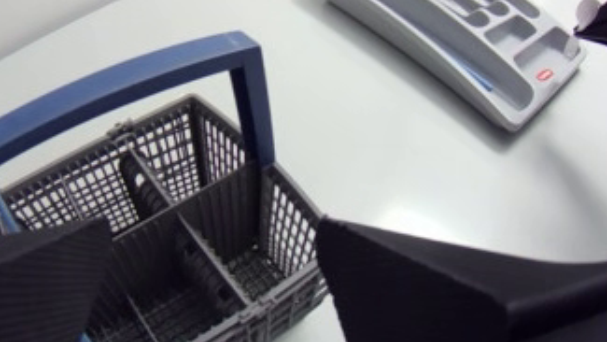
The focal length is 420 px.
the spot at pixel column 251, row 178 depth: 0.250 m
camera distance the spot at pixel column 548, row 167 minus the spot at pixel column 430, row 234: 0.058 m
distance camera to the spot at pixel column 505, row 71: 0.478 m
